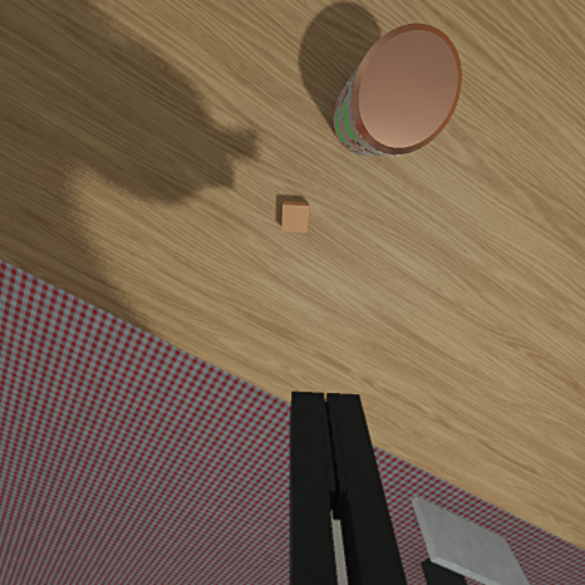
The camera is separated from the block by 12.9 inches.
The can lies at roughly 7.8 inches from the camera.
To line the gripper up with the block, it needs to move 0.3 inches to the left.
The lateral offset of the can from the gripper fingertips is 2.0 inches to the right.
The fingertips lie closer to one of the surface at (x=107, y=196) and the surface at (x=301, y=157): the surface at (x=301, y=157).
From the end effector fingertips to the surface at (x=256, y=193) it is 10.9 inches.
